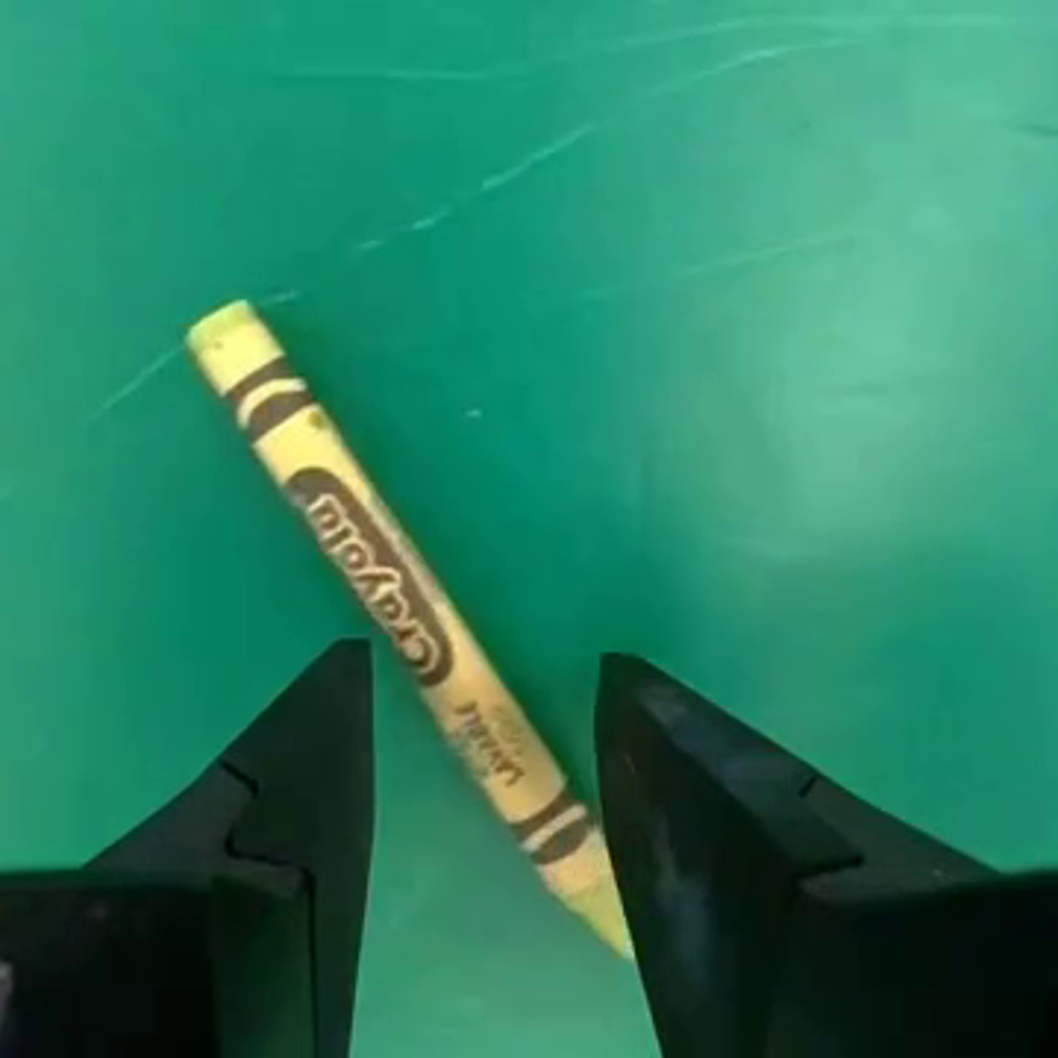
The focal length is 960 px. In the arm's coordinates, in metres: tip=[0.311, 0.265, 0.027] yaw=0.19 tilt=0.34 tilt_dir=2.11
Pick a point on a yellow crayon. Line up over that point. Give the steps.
Yellow crayon: pixel (383, 592)
Going straight down, the gripper lands at: (494, 690)
Gap right in the picture: about -0.013 m
Gap up in the picture: about 0.012 m
Picture right, in the arm's axes = (cos(yaw), sin(yaw)) = (cos(0.19), sin(0.19)) = (0.982, 0.189)
Picture up, in the arm's axes = (-sin(yaw), cos(yaw)) = (-0.189, 0.982)
Move = gap right * picture right + gap up * picture up = -0.013 * (0.982, 0.189) + 0.012 * (-0.189, 0.982) = (-0.015, 0.009) m
Target = tip + move = (0.311, 0.265) + (-0.015, 0.009) = (0.296, 0.274) m
Distance to move = sqrt((-0.015)^2 + 0.009^2) = 0.017 m
Lined up already (within 0.02 m)? 0.017 < 0.02, so yes
